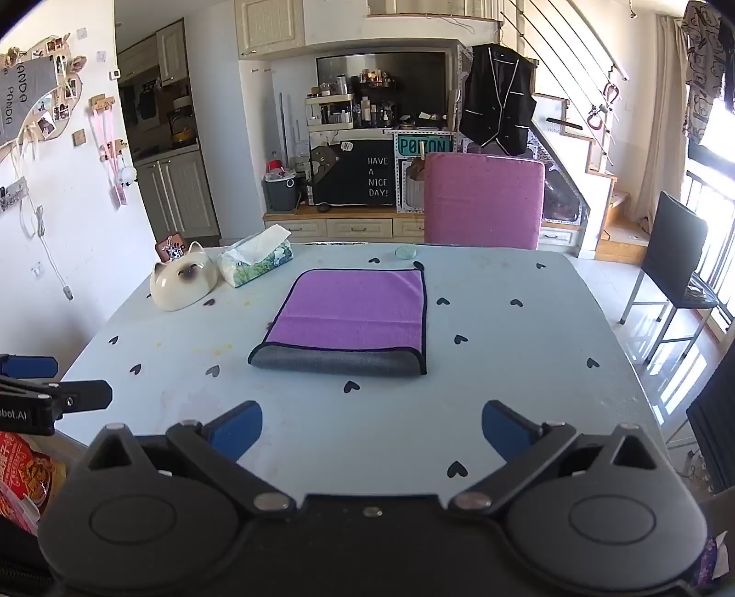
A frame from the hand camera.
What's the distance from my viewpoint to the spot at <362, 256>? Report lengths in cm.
85.1
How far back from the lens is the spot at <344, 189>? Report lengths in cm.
232.5
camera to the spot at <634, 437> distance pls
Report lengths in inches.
2.6
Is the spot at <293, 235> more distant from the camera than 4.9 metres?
no
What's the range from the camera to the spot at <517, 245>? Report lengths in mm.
2063
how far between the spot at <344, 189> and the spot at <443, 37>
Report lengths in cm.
128.2
